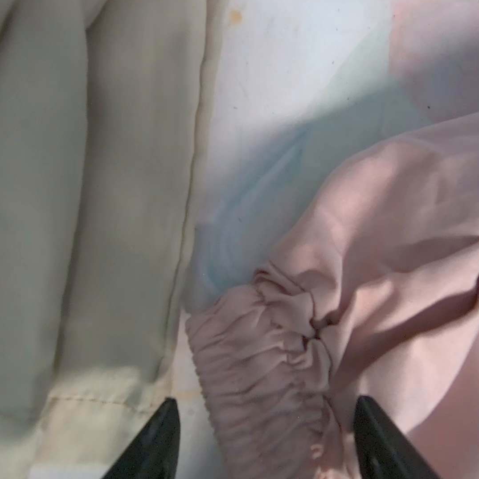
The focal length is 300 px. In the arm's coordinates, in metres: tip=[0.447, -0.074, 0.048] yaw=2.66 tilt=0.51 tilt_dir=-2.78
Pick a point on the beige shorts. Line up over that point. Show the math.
Beige shorts: at (11, 200)
Spot straight below the gripper: (253, 389)
Offset right in the image ~ -0.070 m
Offset up in the image ~ 0.062 m
Image right, in the arm's axes = (cos(yaw), sin(yaw)) = (cos(2.66), sin(2.66)) = (-0.886, 0.463)
Image up, in the arm's axes = (-sin(yaw), cos(yaw)) = (-0.463, -0.886)
Move = offset right * image right + offset up * image up = -0.070 * (-0.886, 0.463) + 0.062 * (-0.463, -0.886) = (0.033, -0.087) m
New position = tip + move = (0.447, -0.074) + (0.033, -0.087) = (0.480, -0.161) m
Length of the move = sqrt(0.033**2 + (-0.087)**2) = 0.093 m
Lined up before moving (within 0.02 m)? 0.093 >= 0.02, so no
